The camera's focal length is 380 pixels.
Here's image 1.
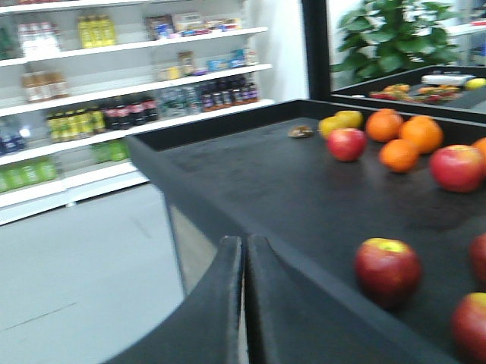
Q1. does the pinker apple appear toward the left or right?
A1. Right.

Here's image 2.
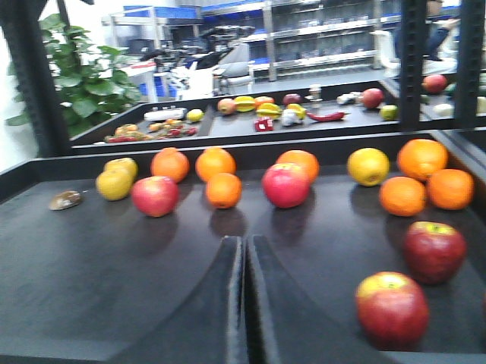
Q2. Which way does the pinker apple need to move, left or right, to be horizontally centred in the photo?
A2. Right.

